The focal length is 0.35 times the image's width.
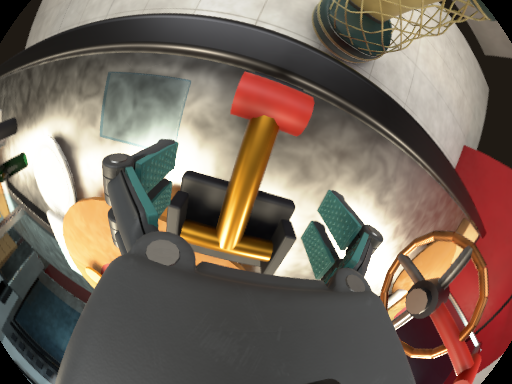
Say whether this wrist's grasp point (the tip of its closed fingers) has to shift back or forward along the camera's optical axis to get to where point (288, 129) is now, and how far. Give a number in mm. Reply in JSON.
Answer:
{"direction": "forward", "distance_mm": 32}

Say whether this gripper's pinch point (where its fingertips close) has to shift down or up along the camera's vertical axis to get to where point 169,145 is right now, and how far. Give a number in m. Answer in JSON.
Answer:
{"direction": "up", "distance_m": 0.032}

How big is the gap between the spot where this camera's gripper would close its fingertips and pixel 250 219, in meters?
0.09

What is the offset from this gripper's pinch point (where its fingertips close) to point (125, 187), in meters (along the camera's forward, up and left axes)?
(-0.077, 0.005, 0.041)

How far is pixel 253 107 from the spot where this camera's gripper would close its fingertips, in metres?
0.08

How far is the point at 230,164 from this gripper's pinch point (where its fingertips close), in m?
0.18

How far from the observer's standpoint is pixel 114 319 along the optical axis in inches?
0.66

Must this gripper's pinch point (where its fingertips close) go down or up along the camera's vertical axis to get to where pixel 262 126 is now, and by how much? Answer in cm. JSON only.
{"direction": "up", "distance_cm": 6.2}

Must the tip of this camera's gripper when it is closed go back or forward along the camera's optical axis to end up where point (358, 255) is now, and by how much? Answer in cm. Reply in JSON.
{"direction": "back", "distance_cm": 6.7}

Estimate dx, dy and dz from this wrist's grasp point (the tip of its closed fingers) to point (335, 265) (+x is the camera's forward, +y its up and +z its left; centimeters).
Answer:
(-2.8, -4.4, -5.7)

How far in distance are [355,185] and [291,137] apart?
0.17 m

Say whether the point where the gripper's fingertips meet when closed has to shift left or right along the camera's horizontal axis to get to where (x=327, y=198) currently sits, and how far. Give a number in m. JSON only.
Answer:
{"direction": "right", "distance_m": 0.060}

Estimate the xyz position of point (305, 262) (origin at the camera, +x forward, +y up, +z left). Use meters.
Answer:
(0.417, -0.179, -0.126)

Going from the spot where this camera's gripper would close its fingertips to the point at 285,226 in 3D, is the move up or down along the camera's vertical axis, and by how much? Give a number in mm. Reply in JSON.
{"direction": "down", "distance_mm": 36}

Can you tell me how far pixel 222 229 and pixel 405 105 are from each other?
1762 mm

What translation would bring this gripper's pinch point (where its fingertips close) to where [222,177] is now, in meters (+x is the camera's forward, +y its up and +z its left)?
(0.176, 0.028, 0.052)

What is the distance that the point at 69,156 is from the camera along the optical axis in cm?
25.9

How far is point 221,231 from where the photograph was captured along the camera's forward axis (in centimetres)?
18.5

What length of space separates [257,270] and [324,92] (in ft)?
1.35

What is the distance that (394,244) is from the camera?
42.0 centimetres
